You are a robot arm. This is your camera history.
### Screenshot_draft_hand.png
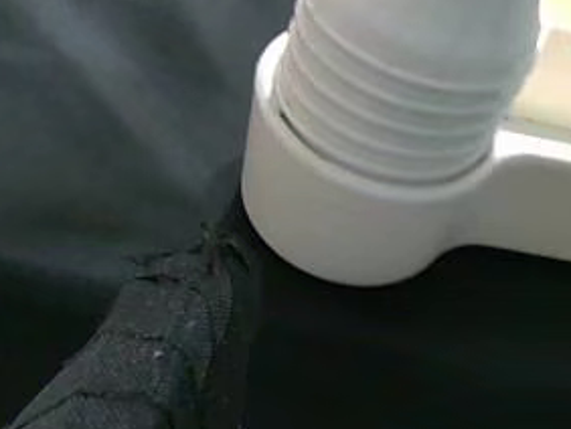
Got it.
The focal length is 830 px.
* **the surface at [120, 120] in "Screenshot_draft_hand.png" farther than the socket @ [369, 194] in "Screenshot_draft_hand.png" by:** 1.2in
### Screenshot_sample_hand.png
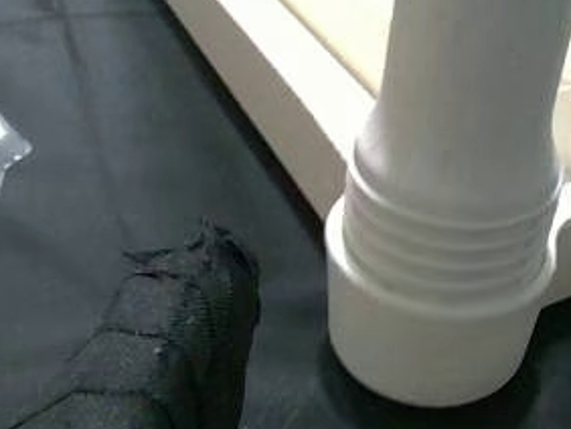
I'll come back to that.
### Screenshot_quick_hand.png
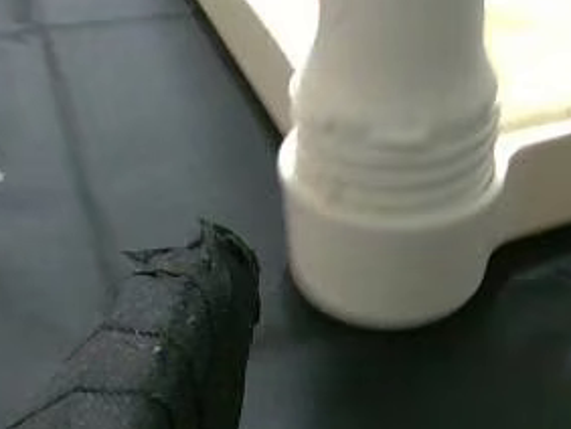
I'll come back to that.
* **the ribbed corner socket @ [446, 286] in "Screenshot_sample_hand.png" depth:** 7.0in
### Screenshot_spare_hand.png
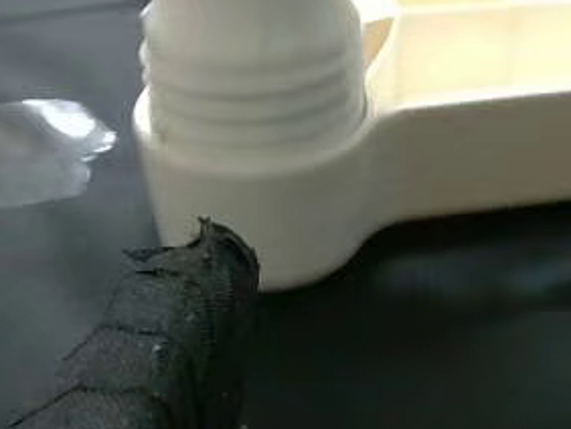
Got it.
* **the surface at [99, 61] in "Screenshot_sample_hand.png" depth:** 13.8in
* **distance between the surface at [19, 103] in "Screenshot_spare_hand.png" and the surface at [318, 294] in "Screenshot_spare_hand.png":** 5.1in
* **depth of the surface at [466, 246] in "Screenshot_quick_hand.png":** 7.4in
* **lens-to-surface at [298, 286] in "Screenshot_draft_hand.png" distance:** 6.7in
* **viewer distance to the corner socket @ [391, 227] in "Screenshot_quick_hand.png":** 7.1in
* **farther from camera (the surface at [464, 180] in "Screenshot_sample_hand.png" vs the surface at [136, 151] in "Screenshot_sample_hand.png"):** the surface at [136, 151] in "Screenshot_sample_hand.png"
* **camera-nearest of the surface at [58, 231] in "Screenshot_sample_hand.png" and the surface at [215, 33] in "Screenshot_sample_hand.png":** the surface at [58, 231] in "Screenshot_sample_hand.png"
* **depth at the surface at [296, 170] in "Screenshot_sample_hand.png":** 10.8in
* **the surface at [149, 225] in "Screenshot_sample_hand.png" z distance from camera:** 10.5in
